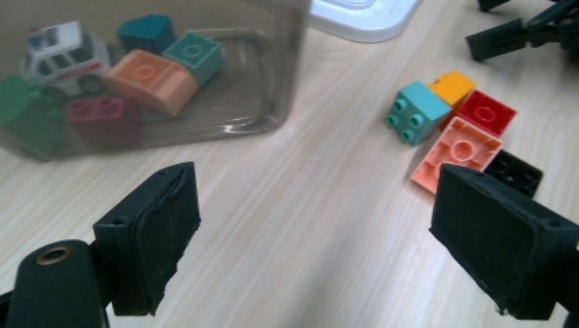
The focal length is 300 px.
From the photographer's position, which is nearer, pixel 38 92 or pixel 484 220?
pixel 484 220

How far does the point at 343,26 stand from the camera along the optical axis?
0.275 m

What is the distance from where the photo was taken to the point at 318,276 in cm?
16.9

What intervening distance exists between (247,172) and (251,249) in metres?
0.053

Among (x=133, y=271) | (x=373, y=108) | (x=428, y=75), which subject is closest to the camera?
(x=133, y=271)

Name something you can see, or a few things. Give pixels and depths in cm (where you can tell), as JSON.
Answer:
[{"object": "small toy car", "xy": [64, 51], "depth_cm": 20.4}, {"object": "clear bin", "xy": [150, 75]}]

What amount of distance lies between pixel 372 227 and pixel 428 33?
215 mm

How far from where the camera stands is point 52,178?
0.649 feet

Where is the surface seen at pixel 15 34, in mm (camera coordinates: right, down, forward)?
(-230, -108, 248)

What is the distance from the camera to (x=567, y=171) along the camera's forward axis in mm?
210

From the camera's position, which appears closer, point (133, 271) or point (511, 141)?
point (133, 271)

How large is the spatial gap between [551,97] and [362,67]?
15.9 centimetres

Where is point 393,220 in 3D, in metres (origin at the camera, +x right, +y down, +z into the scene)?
(0.066, 0.036, 0.188)

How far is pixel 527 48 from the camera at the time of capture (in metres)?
0.280

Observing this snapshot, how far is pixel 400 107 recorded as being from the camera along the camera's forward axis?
0.682 feet

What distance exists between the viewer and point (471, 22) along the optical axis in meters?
0.300

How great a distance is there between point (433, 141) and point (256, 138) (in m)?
0.132

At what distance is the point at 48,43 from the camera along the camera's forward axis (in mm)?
204
